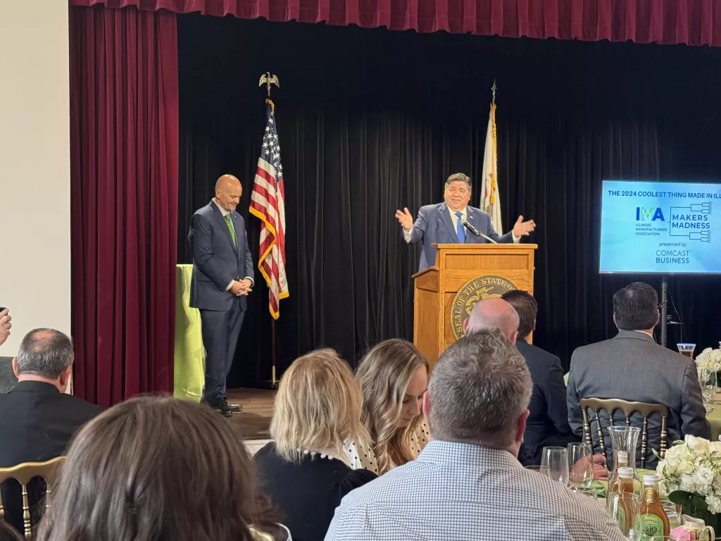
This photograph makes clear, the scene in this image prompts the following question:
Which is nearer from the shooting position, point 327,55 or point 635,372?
point 635,372

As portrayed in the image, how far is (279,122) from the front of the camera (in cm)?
738

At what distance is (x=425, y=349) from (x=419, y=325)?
0.19m

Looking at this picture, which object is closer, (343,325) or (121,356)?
(121,356)

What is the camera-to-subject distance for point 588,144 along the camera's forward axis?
8.09m

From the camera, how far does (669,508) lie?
6.86ft

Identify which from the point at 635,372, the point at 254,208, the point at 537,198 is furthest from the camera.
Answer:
the point at 537,198

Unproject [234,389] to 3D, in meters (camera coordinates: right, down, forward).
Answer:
(-1.15, 1.09, 7.29)

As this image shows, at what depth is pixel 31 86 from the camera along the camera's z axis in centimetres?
504

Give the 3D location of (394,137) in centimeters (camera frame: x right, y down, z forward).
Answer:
(33, -128, 771)

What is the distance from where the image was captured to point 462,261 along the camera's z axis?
499 centimetres

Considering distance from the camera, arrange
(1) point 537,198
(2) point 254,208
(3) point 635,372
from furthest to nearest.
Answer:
(1) point 537,198
(2) point 254,208
(3) point 635,372

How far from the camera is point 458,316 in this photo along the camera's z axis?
193 inches

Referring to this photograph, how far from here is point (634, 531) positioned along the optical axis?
1719 mm

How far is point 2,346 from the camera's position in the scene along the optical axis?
4.92m

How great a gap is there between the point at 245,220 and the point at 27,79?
8.34ft

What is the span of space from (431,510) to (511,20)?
16.7 ft

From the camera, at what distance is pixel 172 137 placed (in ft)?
18.2

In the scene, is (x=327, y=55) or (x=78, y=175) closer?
(x=78, y=175)

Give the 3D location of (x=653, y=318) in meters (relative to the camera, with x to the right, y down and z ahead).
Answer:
(1.16, 0.19, 3.16)

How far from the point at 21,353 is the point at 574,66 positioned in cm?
657

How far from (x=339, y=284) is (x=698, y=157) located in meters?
3.90

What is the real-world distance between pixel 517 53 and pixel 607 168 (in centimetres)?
150
